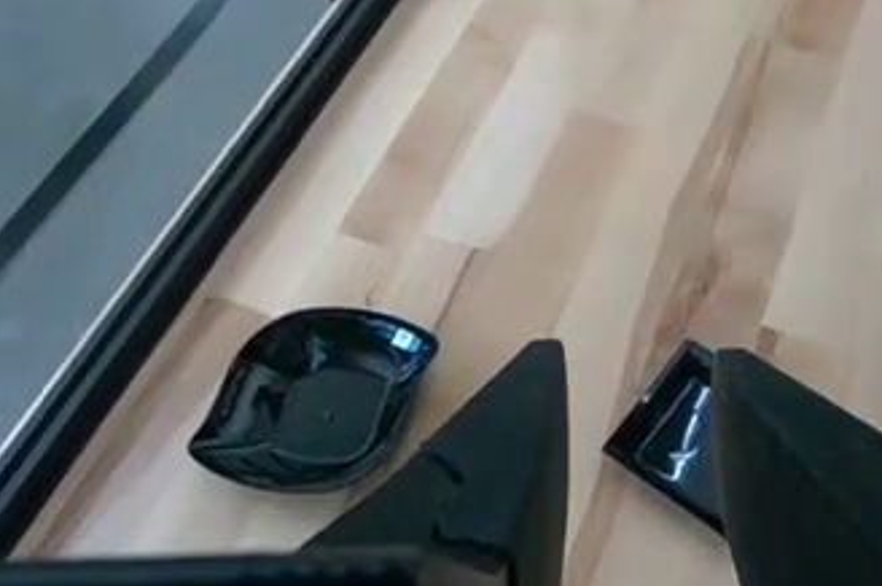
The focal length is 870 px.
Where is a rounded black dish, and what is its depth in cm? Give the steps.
Location: (305, 423)
Edges: (267, 489), (365, 310)
Size in pixels = sqrt((365 - 267)^2 + (489 - 310)^2) = 204 px
Actual size ≈ 8.5 cm
Distance from the camera = focal length * actual size / size in pixels = 870 * 8.5 / 204 = 36.2 cm
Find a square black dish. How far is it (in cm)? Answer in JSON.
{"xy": [662, 436], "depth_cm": 35.8}
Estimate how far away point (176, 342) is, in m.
0.43
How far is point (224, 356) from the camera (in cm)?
41.7
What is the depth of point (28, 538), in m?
0.38
